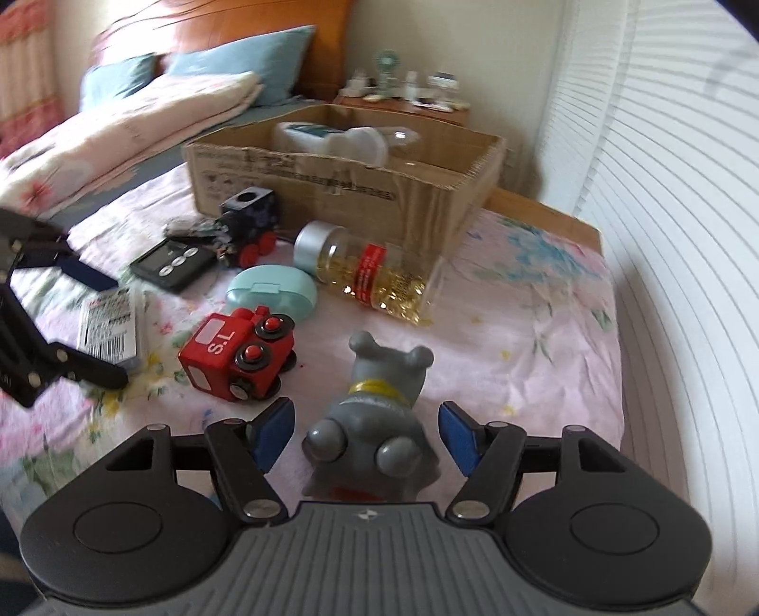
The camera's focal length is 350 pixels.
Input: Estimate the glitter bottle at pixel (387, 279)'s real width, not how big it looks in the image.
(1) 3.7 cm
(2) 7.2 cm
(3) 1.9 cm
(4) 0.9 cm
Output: (1) 3.7 cm
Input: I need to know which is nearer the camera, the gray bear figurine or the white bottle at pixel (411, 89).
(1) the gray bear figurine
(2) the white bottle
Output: (1) the gray bear figurine
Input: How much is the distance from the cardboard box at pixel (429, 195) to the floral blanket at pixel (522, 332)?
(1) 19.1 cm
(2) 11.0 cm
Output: (2) 11.0 cm
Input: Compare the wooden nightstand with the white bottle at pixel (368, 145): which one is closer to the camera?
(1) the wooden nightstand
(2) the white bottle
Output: (2) the white bottle
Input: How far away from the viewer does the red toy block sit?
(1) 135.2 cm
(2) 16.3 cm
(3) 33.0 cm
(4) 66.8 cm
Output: (2) 16.3 cm
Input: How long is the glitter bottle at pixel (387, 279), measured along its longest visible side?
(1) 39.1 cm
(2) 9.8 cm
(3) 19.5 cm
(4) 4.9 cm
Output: (2) 9.8 cm
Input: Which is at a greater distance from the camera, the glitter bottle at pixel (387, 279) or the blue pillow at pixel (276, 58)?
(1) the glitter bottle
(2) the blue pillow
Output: (2) the blue pillow
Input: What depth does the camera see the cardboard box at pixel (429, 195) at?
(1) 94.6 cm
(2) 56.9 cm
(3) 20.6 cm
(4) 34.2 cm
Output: (3) 20.6 cm
